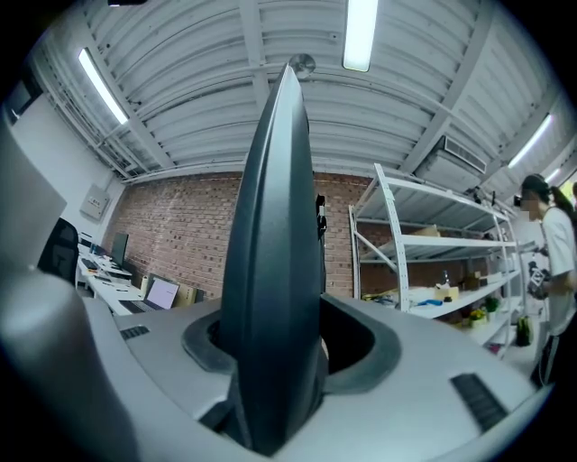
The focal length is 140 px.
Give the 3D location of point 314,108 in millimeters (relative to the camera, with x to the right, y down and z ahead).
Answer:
(271, -1334, 1200)

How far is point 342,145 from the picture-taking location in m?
1.59

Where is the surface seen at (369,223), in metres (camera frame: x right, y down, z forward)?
(0.845, -0.065, 1.326)

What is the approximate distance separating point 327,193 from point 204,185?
1.66m

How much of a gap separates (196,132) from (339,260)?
2.49m

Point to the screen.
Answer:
(163, 293)

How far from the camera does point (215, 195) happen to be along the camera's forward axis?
1601 millimetres

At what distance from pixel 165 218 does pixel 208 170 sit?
0.93 meters

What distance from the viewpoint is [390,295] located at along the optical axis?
72.1 centimetres

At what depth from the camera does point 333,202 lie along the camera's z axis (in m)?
1.47

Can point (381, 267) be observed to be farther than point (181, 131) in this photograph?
No

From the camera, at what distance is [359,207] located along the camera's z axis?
3.955 feet

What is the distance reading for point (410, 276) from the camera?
1098 mm

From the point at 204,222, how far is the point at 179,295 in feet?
2.78

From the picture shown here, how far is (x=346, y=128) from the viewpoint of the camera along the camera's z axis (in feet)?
4.45

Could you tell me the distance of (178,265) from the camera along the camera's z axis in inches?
49.59

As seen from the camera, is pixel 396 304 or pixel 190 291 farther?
pixel 190 291
